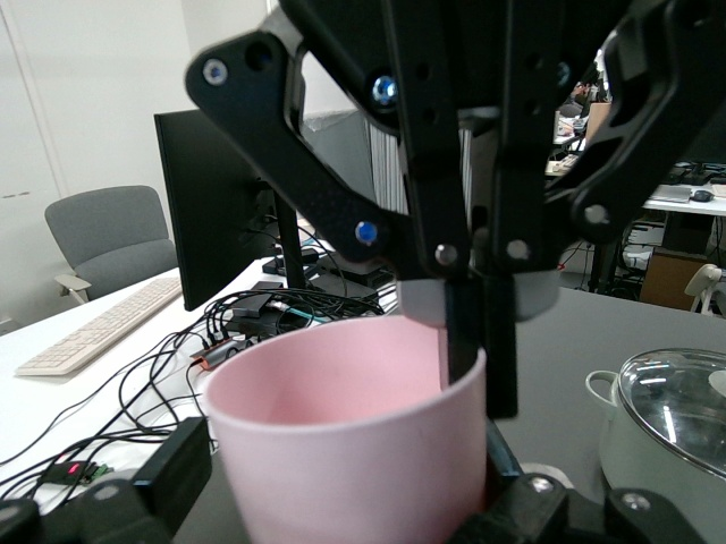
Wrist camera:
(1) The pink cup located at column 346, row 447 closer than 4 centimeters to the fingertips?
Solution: no
